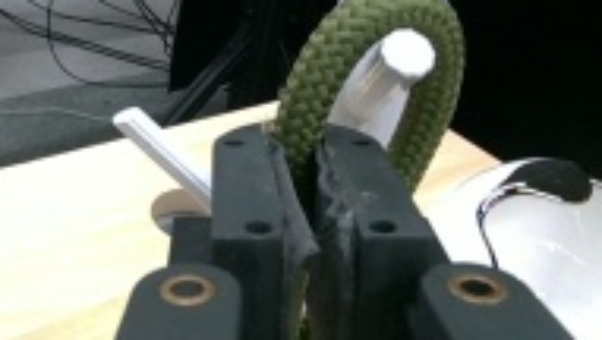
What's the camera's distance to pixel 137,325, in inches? I'd estimate 2.5 inches.
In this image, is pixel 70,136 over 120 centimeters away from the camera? Yes.
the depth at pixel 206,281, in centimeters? Roughly 7.1 centimeters from the viewpoint.
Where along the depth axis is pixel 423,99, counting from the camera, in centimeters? 12.1 centimeters from the camera.
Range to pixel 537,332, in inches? Roughly 2.6 inches.
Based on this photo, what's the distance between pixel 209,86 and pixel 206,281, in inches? 56.6 inches or so.
